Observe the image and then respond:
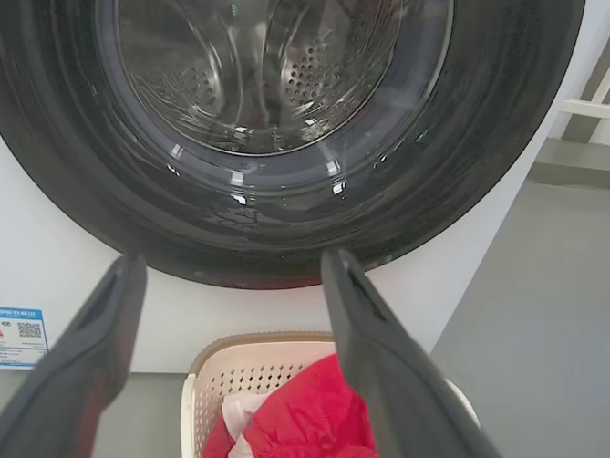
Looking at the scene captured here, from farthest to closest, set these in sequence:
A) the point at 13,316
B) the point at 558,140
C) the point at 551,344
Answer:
the point at 558,140, the point at 551,344, the point at 13,316

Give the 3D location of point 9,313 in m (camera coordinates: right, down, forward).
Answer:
(-0.332, 0.097, 0.472)

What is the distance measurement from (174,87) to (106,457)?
1.380 ft

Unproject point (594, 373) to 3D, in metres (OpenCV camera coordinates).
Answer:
(0.463, 0.231, 0.793)

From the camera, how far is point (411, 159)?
41.7 cm

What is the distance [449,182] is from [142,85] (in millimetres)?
291

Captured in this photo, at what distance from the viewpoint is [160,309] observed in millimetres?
510

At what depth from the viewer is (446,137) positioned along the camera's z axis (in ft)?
1.33

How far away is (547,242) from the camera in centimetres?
111.8

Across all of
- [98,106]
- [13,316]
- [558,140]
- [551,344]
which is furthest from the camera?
[558,140]

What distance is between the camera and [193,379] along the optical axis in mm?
460

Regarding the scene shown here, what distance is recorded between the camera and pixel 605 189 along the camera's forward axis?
4.812ft

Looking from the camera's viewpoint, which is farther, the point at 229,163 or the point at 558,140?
the point at 558,140

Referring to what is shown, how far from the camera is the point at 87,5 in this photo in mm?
311

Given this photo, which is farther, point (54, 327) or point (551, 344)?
point (551, 344)

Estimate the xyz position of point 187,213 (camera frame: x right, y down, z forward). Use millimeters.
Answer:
(-110, -14, 408)

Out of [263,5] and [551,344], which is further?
[551,344]

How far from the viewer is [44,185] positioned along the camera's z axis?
356 millimetres

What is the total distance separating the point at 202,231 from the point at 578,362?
69.9 centimetres

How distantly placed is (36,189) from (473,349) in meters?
0.68

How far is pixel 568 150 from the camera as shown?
1482mm

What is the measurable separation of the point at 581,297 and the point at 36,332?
97.3 centimetres

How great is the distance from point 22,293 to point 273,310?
0.930 ft
